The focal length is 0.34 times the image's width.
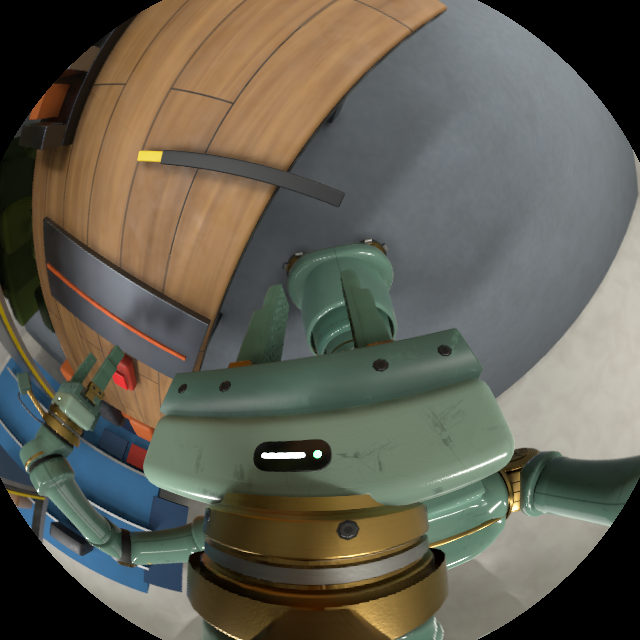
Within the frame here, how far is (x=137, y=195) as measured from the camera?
0.18 meters

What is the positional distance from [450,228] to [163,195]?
1.26 meters

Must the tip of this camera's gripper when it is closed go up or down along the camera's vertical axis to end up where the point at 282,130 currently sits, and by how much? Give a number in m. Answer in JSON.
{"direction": "up", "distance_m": 0.178}

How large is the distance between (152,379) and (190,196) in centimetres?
46.7

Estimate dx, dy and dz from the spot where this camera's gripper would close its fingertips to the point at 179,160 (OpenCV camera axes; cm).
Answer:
(-15.0, -15.4, 0.3)

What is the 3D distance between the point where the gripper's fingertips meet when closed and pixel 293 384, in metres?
0.10

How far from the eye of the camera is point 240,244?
243 millimetres

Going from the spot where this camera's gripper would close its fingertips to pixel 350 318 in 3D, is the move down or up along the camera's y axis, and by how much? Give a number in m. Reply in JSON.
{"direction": "down", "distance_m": 0.021}

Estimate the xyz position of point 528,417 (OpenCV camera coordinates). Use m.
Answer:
(2.907, 1.359, 1.754)

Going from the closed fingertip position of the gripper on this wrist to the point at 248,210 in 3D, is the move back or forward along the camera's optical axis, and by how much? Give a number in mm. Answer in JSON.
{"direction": "forward", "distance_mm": 66}

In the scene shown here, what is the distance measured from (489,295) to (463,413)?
67.92 inches

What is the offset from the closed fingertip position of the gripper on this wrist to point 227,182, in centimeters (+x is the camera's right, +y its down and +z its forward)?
(-10.0, -13.4, 4.2)

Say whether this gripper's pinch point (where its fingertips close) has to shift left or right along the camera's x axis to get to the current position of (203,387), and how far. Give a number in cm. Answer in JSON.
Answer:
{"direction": "left", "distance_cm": 3.7}

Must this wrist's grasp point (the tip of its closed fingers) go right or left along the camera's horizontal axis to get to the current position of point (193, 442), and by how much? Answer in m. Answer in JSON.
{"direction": "left", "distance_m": 0.032}

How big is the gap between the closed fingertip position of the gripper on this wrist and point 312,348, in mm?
643

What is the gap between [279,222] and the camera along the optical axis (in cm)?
95.8

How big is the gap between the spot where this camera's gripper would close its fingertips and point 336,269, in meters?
0.61

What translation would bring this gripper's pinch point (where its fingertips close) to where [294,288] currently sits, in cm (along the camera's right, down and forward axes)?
(-10.3, -11.1, 74.6)

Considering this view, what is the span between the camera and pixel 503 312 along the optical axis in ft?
4.41

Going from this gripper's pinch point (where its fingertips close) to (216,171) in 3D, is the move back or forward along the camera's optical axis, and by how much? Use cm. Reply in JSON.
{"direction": "forward", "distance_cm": 2.0}
